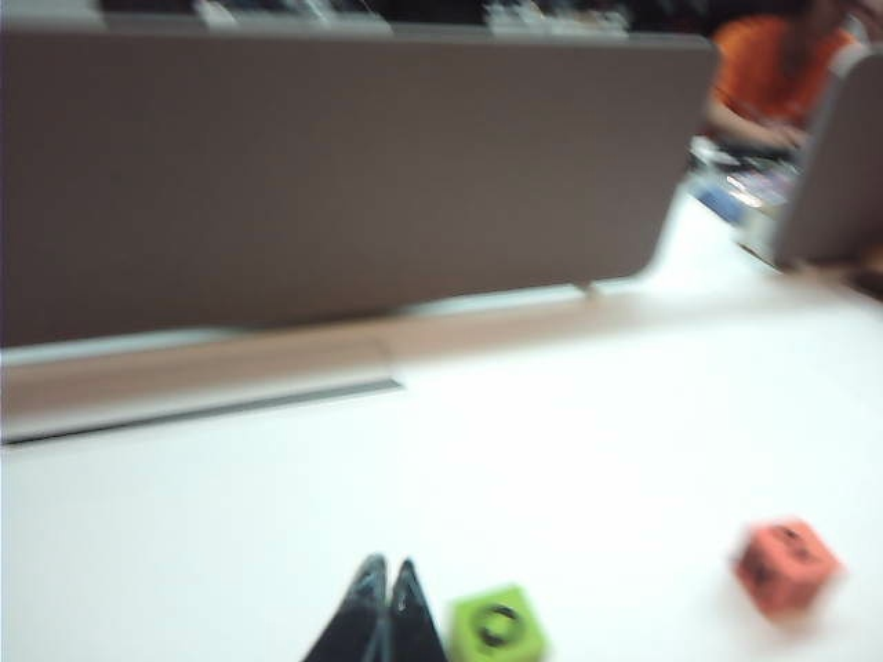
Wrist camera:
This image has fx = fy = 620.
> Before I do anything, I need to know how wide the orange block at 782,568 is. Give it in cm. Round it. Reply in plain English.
To grasp the orange block at 782,568, the gripper must open about 7 cm.
